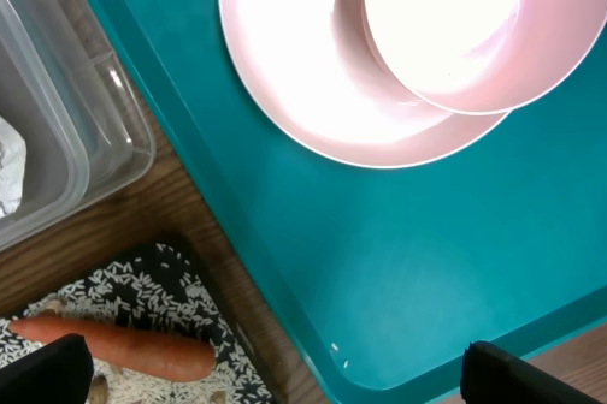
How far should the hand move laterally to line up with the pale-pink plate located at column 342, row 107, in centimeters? The left/right displacement of the pale-pink plate located at column 342, row 107 relative to the tool tip is 3.8 centimeters to the right.
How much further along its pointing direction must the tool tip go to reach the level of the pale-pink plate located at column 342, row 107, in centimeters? Measured along the approach axis, the fingertips are short of the pale-pink plate located at column 342, row 107 by 16.6 centimeters.
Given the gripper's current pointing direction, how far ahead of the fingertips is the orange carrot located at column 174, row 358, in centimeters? Moving straight along its axis, the tool tip reaches the level of the orange carrot located at column 174, row 358 after 11.0 centimeters.
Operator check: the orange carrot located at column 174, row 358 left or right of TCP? To line up with the orange carrot located at column 174, row 358, the gripper must shift left.
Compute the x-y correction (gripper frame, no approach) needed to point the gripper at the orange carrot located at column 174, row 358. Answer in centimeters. To line the gripper up with the orange carrot located at column 174, row 358 in its own frame, it should move 6.5 centimeters to the left and 11.6 centimeters down.
